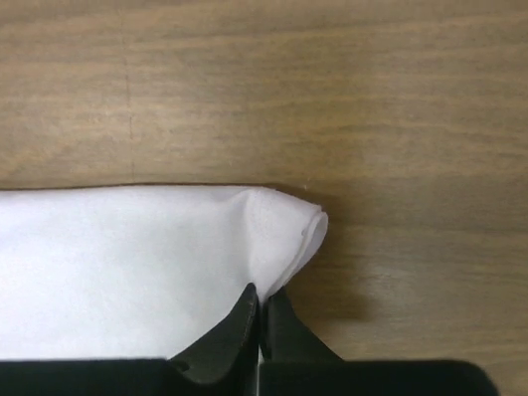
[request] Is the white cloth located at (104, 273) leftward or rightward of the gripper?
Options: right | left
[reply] left
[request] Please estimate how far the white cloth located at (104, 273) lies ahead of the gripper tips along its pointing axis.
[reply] 0.8 cm
